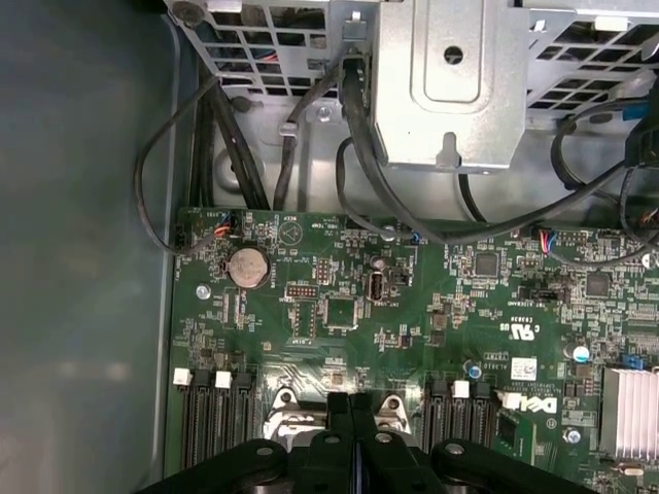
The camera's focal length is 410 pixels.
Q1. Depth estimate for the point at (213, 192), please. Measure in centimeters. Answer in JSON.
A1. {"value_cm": 23.1}

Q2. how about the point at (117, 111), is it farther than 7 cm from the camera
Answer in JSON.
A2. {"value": true}

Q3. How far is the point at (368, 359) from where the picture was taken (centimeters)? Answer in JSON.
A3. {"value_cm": 21.1}

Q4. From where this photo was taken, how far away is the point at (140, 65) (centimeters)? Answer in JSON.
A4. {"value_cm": 17.1}

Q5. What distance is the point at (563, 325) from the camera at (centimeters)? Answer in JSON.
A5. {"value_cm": 21.0}

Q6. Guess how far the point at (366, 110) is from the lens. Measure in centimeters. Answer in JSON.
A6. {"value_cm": 14.3}

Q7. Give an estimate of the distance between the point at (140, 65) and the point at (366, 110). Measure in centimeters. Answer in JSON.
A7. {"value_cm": 10.1}

